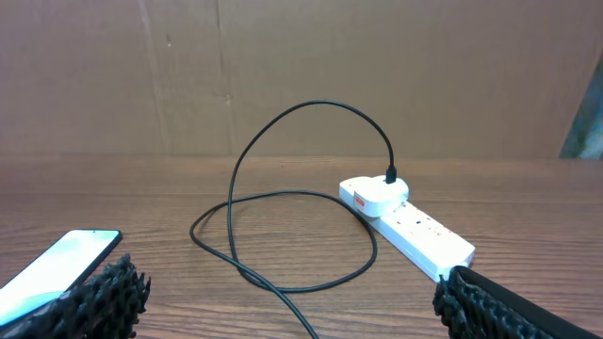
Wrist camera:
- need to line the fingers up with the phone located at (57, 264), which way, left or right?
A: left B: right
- A
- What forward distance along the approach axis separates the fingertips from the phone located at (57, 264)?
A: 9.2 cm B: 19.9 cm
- B
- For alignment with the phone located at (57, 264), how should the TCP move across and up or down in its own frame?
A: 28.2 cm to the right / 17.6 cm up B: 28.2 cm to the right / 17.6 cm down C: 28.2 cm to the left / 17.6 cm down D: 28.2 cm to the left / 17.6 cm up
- C
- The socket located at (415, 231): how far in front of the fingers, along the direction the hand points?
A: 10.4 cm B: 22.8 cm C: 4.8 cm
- B
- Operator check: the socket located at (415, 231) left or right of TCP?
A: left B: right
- B
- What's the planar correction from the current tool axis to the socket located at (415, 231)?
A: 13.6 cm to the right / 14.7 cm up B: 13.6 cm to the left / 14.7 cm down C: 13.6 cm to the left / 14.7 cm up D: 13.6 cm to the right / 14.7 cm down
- D
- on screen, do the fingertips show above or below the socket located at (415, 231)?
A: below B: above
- A
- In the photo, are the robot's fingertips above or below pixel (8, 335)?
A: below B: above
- B
